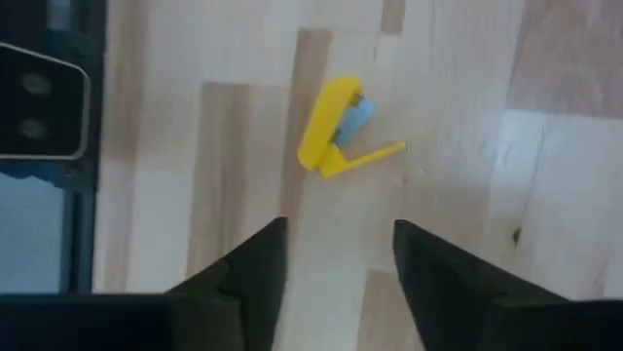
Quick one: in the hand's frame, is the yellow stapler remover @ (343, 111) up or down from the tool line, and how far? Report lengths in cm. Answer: Up: 3.7 centimeters
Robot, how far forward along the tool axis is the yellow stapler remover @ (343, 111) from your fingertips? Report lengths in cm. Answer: About 2.6 centimeters
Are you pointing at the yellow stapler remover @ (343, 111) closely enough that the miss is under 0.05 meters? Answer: Yes
